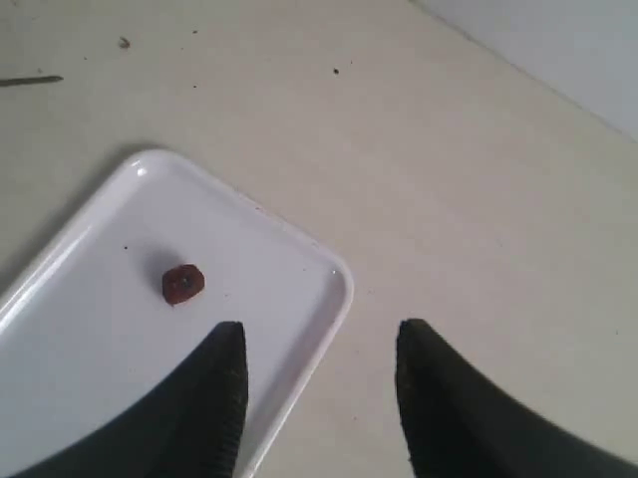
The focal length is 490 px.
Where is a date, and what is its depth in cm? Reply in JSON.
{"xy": [182, 283], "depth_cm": 32.3}
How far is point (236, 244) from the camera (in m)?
0.358
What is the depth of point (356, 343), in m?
0.347
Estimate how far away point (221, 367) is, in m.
0.093
